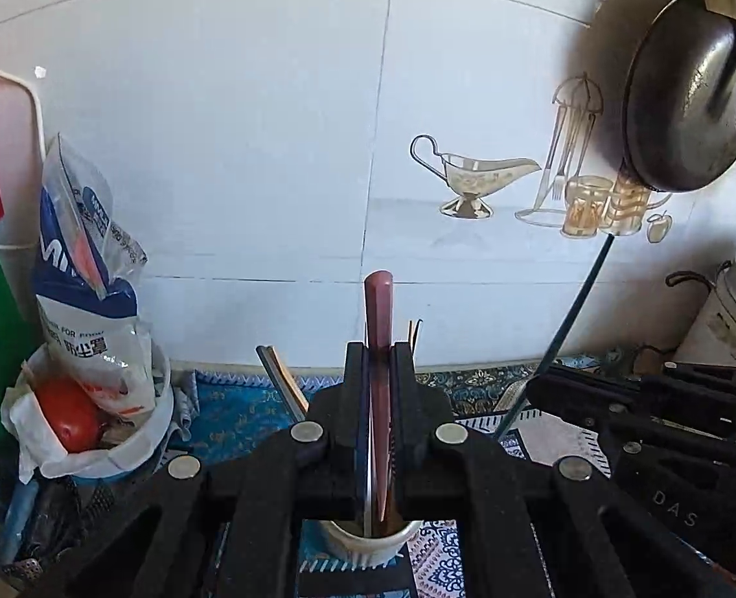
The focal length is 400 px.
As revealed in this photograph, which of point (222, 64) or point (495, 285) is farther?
point (495, 285)

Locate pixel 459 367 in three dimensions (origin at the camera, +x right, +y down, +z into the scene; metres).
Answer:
(0.116, 0.090, 0.502)

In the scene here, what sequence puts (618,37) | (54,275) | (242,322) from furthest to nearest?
(242,322)
(618,37)
(54,275)

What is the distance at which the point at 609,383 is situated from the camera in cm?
15.9

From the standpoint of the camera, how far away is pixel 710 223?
0.423 meters

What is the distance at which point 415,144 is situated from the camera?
0.335 m

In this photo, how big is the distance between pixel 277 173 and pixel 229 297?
5.94 inches

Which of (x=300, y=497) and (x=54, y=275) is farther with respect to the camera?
(x=54, y=275)

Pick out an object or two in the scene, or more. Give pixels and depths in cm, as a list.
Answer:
- white cup (368, 544): 27.5 cm

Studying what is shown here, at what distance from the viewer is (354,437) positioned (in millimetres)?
79

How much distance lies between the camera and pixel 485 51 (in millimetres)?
284

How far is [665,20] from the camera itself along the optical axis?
212mm

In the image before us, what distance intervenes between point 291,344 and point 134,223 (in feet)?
0.738

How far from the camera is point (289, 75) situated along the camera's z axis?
28.6 centimetres

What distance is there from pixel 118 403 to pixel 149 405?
33 millimetres

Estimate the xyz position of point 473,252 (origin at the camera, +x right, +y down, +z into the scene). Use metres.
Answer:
(0.112, -0.049, 0.411)

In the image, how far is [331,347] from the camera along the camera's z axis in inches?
18.63

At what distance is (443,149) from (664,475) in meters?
0.314
